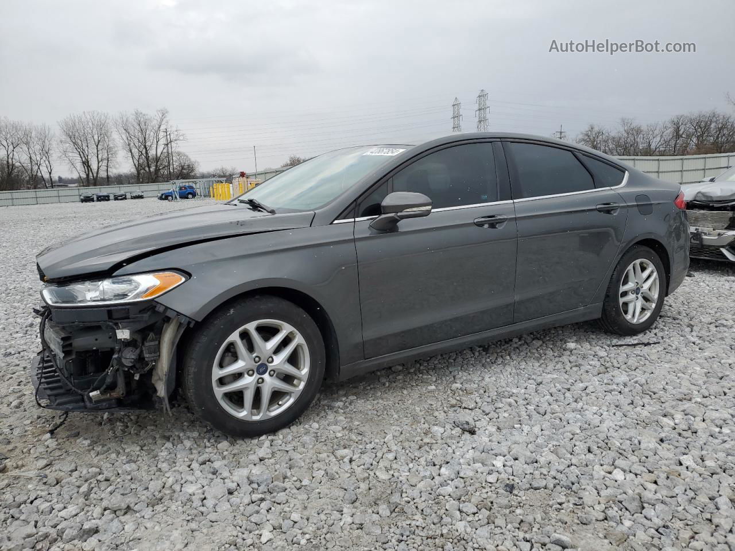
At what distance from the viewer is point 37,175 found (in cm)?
7844

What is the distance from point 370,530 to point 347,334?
3.66ft

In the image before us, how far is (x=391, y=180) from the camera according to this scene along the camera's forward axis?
3236 mm

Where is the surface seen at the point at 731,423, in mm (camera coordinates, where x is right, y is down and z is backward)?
(1994, 814, -2967)

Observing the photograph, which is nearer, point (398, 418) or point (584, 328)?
point (398, 418)

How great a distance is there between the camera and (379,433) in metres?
2.99

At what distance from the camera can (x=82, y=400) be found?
2664mm

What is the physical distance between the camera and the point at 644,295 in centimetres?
439

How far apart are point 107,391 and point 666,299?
522 centimetres

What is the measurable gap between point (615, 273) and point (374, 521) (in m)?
2.87

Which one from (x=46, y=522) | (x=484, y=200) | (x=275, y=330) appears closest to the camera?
(x=46, y=522)

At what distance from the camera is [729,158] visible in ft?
109

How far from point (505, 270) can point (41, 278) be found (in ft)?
8.88

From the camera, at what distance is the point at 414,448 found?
281 cm

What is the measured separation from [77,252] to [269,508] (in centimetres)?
160

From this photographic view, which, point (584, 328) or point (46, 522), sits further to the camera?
point (584, 328)

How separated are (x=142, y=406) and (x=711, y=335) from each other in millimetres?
4274

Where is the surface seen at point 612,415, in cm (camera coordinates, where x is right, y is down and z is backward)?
(141, 80, -311)

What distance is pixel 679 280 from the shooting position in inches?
180

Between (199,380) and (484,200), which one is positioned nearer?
(199,380)

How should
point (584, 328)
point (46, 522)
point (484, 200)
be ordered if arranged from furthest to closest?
point (584, 328) > point (484, 200) > point (46, 522)

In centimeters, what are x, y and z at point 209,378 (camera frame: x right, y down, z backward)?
(-79, 51, -269)

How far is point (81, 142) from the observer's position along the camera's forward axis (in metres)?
79.0
